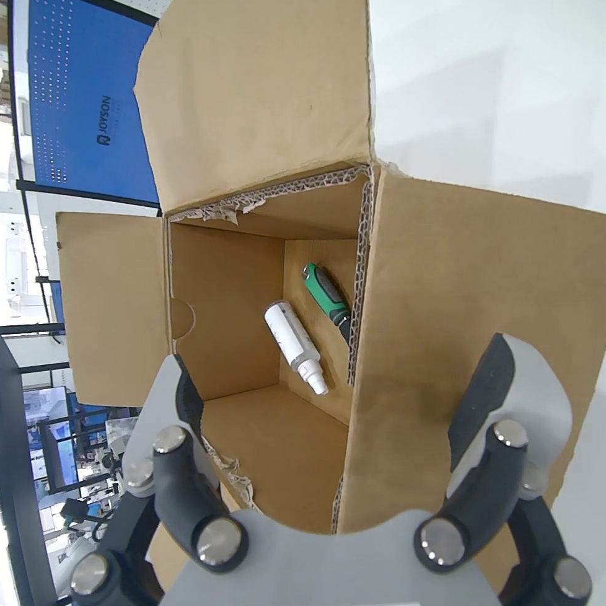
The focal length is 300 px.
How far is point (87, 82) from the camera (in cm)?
168.3
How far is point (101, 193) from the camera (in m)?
2.45
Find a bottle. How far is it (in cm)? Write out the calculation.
Location: (289, 342)
Edges: (285, 357), (311, 341)
Apparent size = sqrt((311 - 285)^2 + (357 - 341)^2) = 31 px
Physical size: about 3.5 cm
Distance = focal length * physical size / apparent size = 300 * 3.5 / 31 = 33.9 cm
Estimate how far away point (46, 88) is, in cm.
162.9
